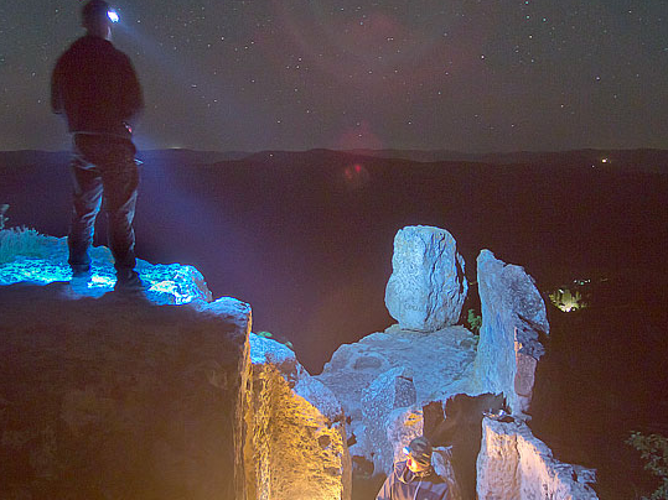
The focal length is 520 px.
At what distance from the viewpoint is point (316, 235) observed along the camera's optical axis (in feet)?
172

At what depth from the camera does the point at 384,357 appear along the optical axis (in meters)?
15.0

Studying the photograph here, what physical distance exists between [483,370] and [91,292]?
9502 mm

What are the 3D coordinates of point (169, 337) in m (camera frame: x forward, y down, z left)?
(3.76, 0.61, 1.11)

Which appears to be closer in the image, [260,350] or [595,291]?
[260,350]

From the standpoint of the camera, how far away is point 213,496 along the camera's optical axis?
304 centimetres

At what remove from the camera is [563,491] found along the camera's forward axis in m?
6.66

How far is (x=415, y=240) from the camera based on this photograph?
1587 centimetres

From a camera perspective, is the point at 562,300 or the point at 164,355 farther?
the point at 562,300

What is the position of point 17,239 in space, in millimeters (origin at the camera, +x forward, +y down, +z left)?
(6486, -101, 3543)

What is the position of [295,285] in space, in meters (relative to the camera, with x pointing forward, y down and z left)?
(44.06, 3.04, 2.91)

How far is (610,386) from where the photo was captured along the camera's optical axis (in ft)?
35.8

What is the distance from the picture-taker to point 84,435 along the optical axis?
2.99 metres

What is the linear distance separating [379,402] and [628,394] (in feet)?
19.3

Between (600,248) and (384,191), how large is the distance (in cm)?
2797

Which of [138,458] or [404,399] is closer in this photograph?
[138,458]

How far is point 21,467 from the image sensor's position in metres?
2.74

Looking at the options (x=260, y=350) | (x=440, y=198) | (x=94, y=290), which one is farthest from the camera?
(x=440, y=198)

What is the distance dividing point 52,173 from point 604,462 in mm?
60211

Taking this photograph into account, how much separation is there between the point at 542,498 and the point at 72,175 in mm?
7626

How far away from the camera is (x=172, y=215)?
5765cm

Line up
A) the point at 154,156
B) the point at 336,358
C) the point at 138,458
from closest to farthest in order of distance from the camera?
the point at 138,458 → the point at 336,358 → the point at 154,156

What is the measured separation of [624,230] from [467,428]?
36.0m
